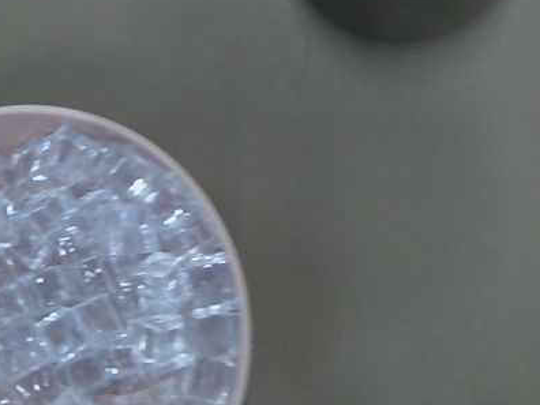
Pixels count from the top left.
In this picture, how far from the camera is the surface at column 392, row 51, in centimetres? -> around 36.3 centimetres
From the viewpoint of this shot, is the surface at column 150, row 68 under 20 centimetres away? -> no
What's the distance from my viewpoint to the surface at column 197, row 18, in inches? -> around 14.7 inches
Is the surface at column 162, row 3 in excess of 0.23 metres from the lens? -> yes
